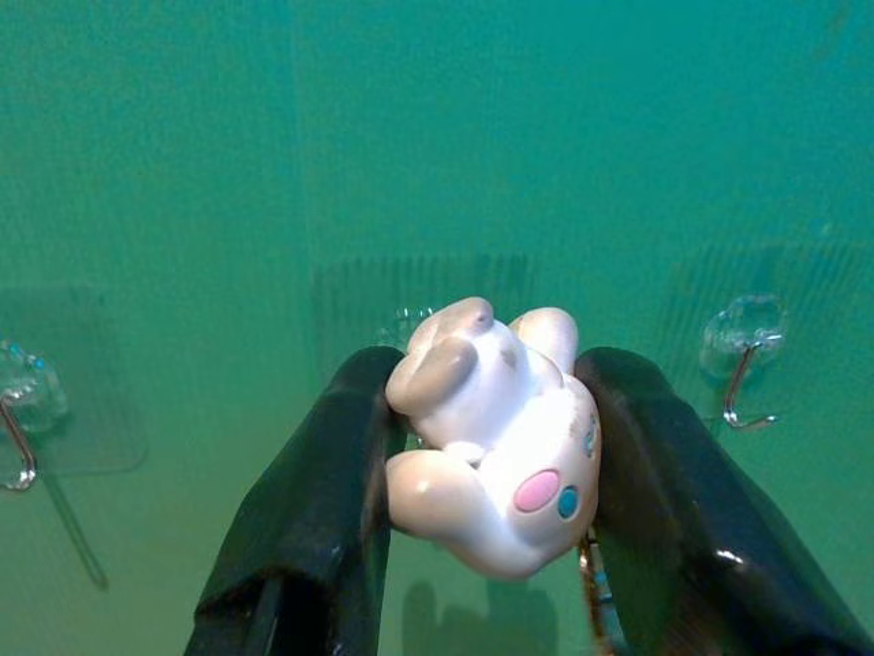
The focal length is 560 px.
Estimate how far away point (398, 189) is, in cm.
12.1
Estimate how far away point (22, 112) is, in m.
0.104
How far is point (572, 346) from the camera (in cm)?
9.6
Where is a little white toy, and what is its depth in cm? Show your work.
Location: (501, 491)
Edges: (493, 316), (493, 577)
Size in pixels = 577 - 316 = 261 px
True size ≈ 3.6 cm
Depth = focal length * true size / size in pixels = 560 * 3.6 / 261 = 7.7 cm
